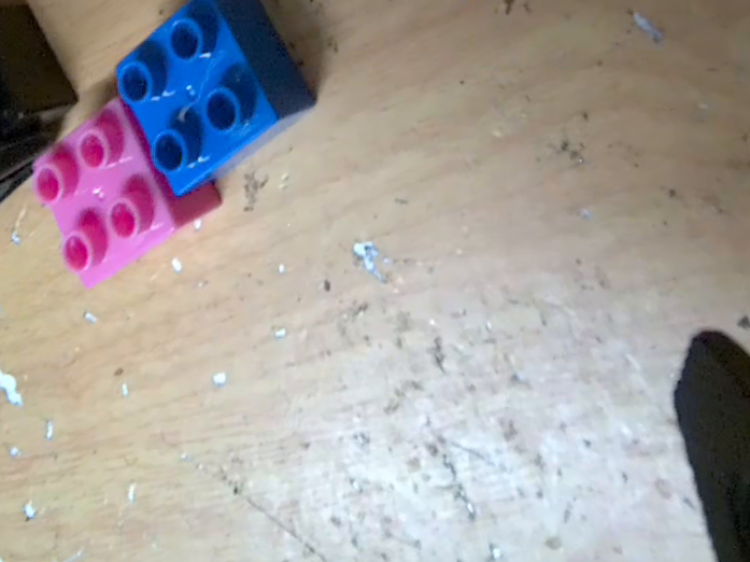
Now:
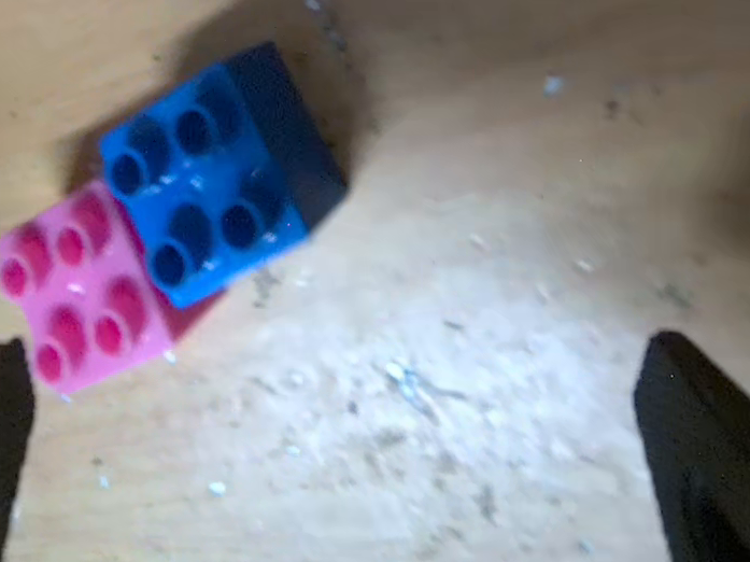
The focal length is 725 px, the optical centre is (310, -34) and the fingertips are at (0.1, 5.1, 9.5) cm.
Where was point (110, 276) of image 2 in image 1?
[125, 177]
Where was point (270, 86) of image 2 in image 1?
[247, 13]
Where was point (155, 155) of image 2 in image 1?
[157, 67]
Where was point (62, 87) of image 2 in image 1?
[87, 46]
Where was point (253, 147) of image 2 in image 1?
[232, 53]
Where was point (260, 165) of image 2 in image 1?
[239, 67]
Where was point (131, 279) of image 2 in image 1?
[142, 176]
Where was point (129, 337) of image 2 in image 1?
[141, 224]
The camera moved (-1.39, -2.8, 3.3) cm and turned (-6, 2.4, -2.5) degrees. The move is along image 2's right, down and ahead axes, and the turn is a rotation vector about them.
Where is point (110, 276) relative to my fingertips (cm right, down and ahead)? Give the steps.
Same point in image 1: (125, 177)
Lens distortion: small
Without the rotation = (125, 177) rotated by (6, -2.4, 2.5) degrees = (90, 90)
Shift in y = 90 − 276 = -186 px
Pixels from centre = 90 − (-34) = 124 px
Depth = (focal length × move down − pixels from centre × move ahead) ÷ shift = (725 × (-2.8) − 124 × 3.3) ÷ (-186) = (-2030 − 409.2) ÷ (-186) = -2439.2 ÷ (-186) = 13.1 cm
Right of the camera ≈ -3.6 cm
Down from the camera ≈ 5.2 cm
Offset = (right, down, depth) − fingertips = (-3.6, 5.2, 13.1) − (0.1, 5.1, 9.5) = (-3.7, 0.1, 3.6) cm
Between the fingers? no
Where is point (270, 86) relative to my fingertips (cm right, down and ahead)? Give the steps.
Same point in image 1: (247, 13)
Lens distortion: small
Without the rotation = (247, 13) rotated by (6, -2.4, 2.5) degrees = (216, -66)
Shift in y = -66 − 86 = -152 px
Pixels from centre = -66 − (-34) = -32 px
Depth = (focal length × move down − pixels from centre × move ahead) ÷ shift = (725 × (-2.8) − (-32) × 3.3) ÷ (-152) = (-2030 − (-105.6)) ÷ (-152) = -1924.4 ÷ (-152) = 12.7 cm
Right of the camera ≈ -0.7 cm
Down from the camera ≈ 1.9 cm
Offset = (right, down, depth) − fingertips = (-0.7, 1.9, 12.7) − (0.1, 5.1, 9.5) = (-0.8, -3.2, 3.2) cm
Between the fingers? no
